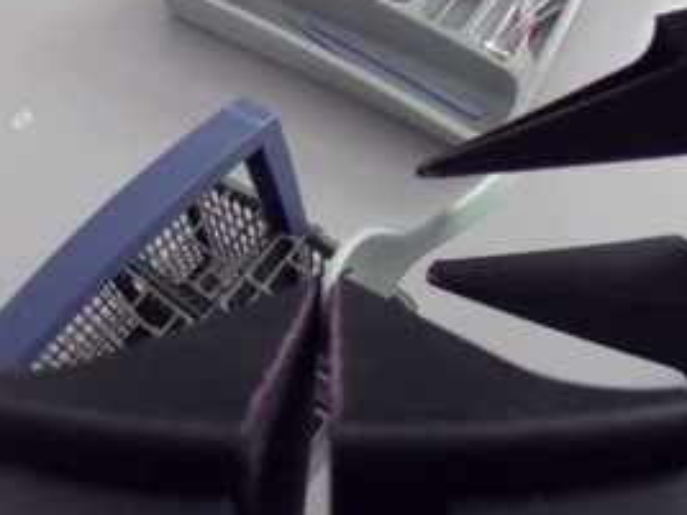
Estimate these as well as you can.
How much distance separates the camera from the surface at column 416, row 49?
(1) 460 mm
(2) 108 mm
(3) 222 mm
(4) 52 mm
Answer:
(1) 460 mm
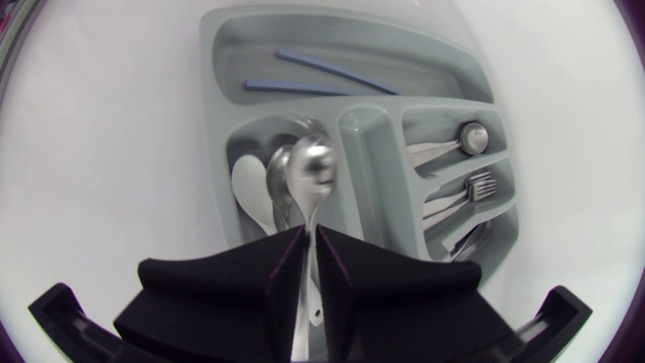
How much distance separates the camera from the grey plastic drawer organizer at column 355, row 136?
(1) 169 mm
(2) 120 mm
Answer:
(1) 169 mm
